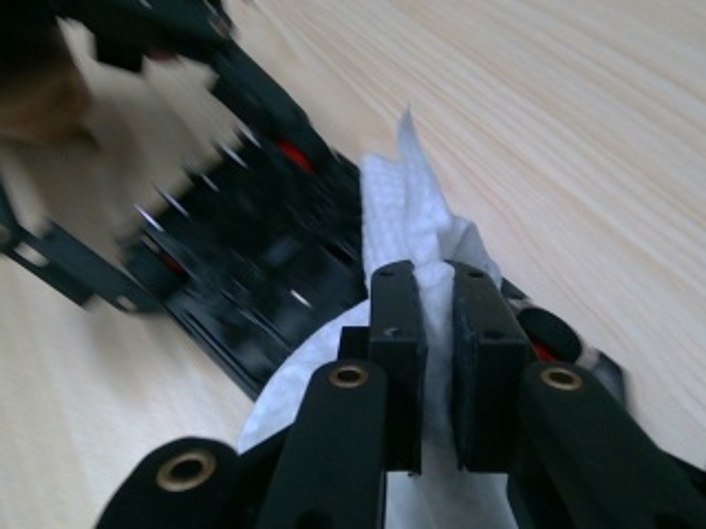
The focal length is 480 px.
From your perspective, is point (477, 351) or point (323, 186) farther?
point (323, 186)

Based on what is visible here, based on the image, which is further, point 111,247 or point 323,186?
point 111,247

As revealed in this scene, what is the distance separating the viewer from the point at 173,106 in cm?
23.0

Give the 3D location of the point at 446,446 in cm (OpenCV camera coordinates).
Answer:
(1.6, 3.1, 8.1)

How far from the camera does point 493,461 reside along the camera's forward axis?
74mm

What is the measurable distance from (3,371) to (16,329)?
1.5 cm

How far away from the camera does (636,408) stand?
13.1 centimetres

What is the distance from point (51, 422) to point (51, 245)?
0.06 m

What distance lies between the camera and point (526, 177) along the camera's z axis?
18.0 centimetres

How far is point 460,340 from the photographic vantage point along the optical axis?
0.267 ft

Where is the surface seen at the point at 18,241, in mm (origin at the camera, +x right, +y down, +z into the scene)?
(-88, -6, 130)

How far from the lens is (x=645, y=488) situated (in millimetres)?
46

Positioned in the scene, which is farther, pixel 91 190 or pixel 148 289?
pixel 91 190

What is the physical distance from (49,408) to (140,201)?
84mm

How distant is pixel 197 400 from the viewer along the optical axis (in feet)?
0.50

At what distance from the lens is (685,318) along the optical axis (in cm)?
14.2

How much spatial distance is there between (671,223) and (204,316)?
15.9 centimetres

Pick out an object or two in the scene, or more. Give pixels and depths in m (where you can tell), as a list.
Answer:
- white wipe [409,208]
- car [254,265]: 0.151 m
